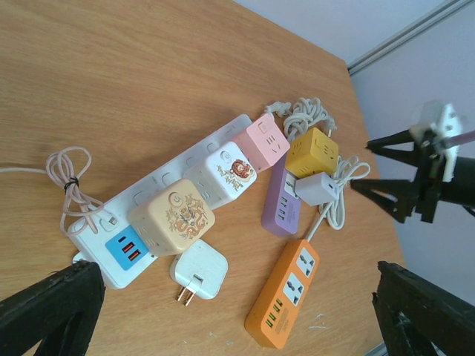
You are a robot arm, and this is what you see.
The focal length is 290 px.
(1) Which direction, right or left, do you sweep the USB port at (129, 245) to get it farther from the gripper, as the camera sees it?
Solution: Left
(2) In 'from the camera, the tan cube adapter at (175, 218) is on the ___ of the purple power strip at (280, 214)', which option is incorrect, right or left?
Solution: Right
(3) If I draw an arrow from the USB port to the gripper, does it point right or left?
Solution: Right
(4) Would the tan cube adapter lead if the purple power strip at (280, 214) and the tan cube adapter got reeled in toward the camera together?
Solution: Yes
(5) Tallying items from right to left across the image, does the tan cube adapter get tallied before the purple power strip at (280, 214)?
Solution: No
(6) If the image is split into two equal columns numbered 0 and 1 from the right, which holds the long white power strip at (121, 262), column 1 or column 0?
Solution: Column 1
